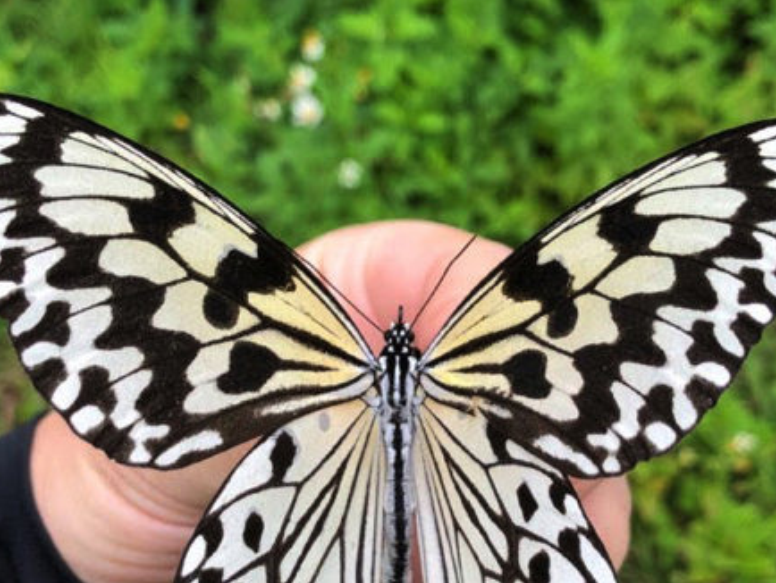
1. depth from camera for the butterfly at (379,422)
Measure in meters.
Around 0.243 m
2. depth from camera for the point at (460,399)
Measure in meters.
Around 0.244 m
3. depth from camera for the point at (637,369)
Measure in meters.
Around 0.230 m
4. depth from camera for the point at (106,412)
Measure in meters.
Around 0.229 m
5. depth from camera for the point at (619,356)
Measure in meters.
Around 0.231 m
